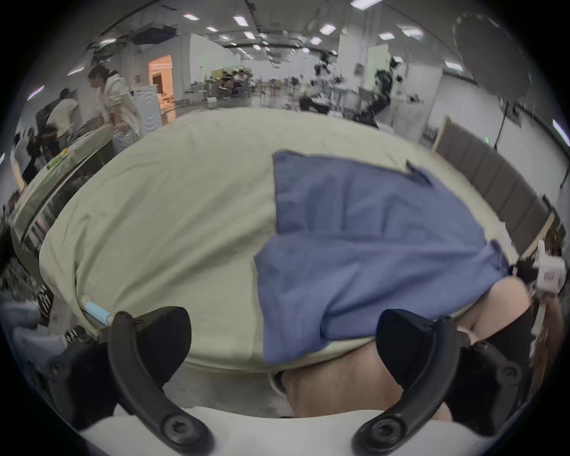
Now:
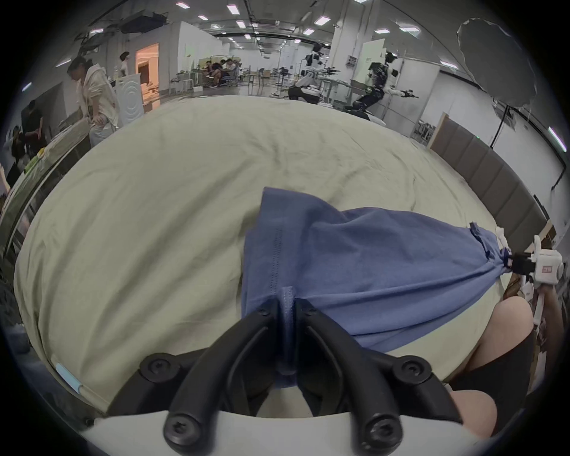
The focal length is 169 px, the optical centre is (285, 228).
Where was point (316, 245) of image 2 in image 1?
[308, 210]
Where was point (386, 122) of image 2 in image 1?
[394, 128]
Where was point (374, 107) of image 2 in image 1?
[383, 114]
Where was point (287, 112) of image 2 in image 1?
[295, 123]
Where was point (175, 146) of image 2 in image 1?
[205, 150]
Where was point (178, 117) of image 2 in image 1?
[203, 127]
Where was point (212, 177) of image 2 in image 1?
[238, 170]
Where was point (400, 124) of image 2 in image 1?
[409, 129]
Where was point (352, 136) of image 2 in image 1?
[350, 141]
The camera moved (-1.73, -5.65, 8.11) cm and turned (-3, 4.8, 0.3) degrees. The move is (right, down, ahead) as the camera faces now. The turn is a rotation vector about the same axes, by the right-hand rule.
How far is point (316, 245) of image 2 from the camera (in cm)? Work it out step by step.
In image 1: (308, 210)
Lens distortion: small
Corrected for the turn = (308, 210) rotated by (3, -4.8, -0.3) degrees = (294, 201)
Disparity in y = 201 - 245 = -44 px
Pixels from centre = 201 - 228 = -27 px
Depth = (focal length * move down - pixels from centre * move ahead) / disparity = (169 * (-5.65) - (-27) * 8.11) / (-44) = (-954.85 - (-218.97)) / (-44) = -735.88 / (-44) = 16.7 cm
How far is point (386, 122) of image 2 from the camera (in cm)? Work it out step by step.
In image 1: (394, 128)
Lens distortion: too large to triangulate
Depth by eye: about 262.1 cm
